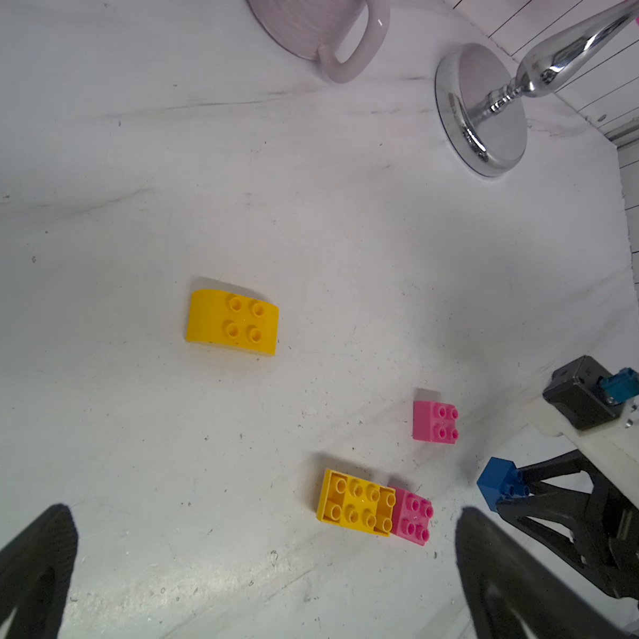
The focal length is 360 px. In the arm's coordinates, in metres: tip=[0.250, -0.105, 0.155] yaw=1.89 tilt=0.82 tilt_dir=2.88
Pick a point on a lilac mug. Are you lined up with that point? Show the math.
Lilac mug: pixel (308, 25)
Going straight down, the gripper lands at: (151, 454)
Error right in the picture ≈ 0.093 m
Error up in the picture ≈ 0.296 m
Picture right, in the arm's axes = (cos(yaw), sin(yaw)) = (cos(1.89), sin(1.89)) = (-0.314, 0.949)
Picture up, in the arm's axes = (-sin(yaw), cos(yaw)) = (-0.949, -0.314)
Move = error right × picture right + error up × picture up = 0.093 × (-0.314, 0.949) + 0.296 × (-0.949, -0.314) = (-0.310, -0.005) m
Goal = tip + move = (0.250, -0.105) + (-0.310, -0.005) = (-0.060, -0.110) m
Length of the move = √((-0.310)² + (-0.005)²) = 0.310 m
Lined up (within 0.02 m)? 0.310 ≥ 0.02, so no
